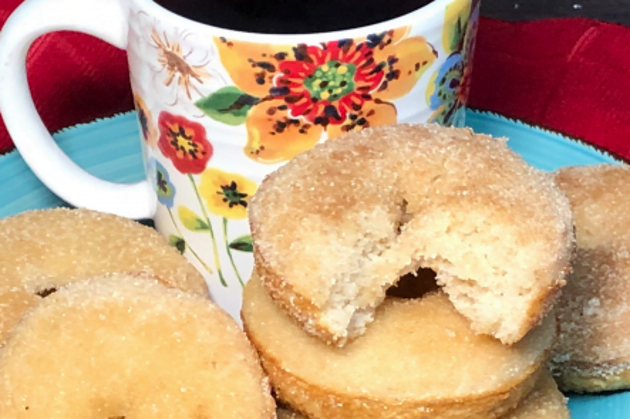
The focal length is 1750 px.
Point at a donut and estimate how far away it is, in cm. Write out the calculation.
Pixel: (411, 230)
Opposite edges: (252, 227), (570, 233)
Size in pixels = √((570 - 252)² + (233 - 227)²) = 318 px
Actual size ≈ 6.9 cm
Depth = focal length · actual size / size in pixels = 1750 · 6.9 / 318 = 38.0 cm
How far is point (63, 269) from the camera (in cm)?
44.5
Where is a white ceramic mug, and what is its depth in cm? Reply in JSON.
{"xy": [238, 71], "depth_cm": 41.7}
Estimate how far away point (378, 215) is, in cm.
38.2
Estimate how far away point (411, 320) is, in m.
0.385
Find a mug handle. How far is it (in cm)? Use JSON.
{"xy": [20, 102], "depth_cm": 48.4}
